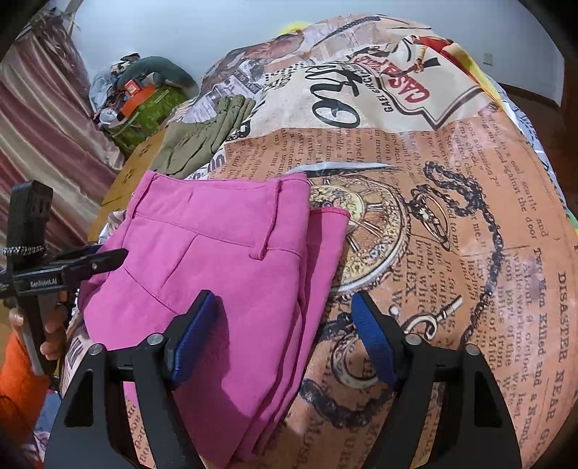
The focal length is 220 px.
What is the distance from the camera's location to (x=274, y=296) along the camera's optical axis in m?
0.109

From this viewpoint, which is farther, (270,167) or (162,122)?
(162,122)

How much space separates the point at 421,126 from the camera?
20.1 cm

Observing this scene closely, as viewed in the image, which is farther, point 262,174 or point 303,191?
point 262,174

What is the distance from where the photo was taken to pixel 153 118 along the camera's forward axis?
1186 millimetres

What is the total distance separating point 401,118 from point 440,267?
0.649 ft

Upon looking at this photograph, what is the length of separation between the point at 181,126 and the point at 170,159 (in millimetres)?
115

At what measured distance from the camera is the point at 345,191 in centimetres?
17.9

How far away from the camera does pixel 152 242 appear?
160mm

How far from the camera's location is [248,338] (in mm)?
100

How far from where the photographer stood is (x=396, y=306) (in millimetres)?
108

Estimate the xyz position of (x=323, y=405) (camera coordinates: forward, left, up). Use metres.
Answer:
(0.084, -0.019, -0.079)

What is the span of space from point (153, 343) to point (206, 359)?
0.128 feet

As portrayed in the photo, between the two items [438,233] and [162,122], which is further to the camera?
[162,122]

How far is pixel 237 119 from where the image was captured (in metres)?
0.355

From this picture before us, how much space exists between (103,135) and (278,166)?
78.21 inches

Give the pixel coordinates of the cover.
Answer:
[470,217]

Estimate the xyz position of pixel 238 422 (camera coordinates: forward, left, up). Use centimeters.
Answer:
(7.8, 2.1, -8.6)
